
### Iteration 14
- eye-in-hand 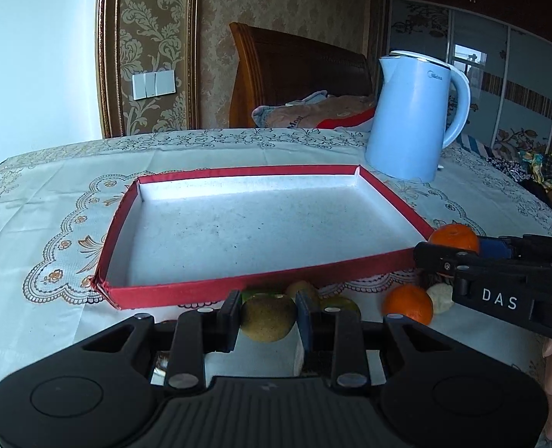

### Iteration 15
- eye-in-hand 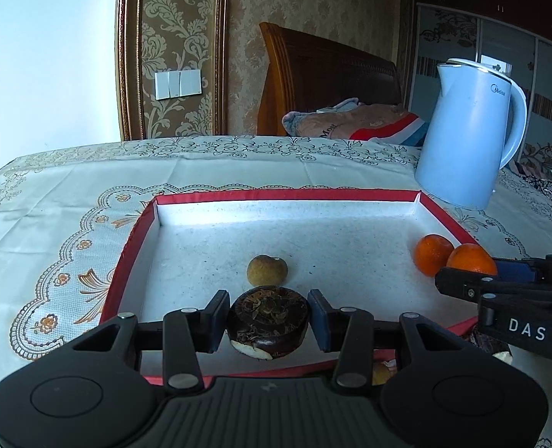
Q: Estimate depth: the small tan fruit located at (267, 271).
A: ~8.2 in
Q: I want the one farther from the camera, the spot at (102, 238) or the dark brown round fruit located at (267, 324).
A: the spot at (102, 238)
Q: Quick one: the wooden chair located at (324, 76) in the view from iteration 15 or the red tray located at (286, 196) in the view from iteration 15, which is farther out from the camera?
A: the wooden chair
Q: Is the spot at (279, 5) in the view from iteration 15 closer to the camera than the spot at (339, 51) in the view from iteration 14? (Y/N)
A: Y
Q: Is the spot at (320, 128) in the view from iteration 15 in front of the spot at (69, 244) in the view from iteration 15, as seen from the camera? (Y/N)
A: N
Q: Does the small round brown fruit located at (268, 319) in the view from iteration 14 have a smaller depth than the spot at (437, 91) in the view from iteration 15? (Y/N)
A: Y
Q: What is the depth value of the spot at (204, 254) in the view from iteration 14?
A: ~10.6 in
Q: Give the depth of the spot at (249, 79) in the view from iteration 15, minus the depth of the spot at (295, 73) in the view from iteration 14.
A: -12.5 in
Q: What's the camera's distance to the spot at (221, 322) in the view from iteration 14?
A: ~4.1 in
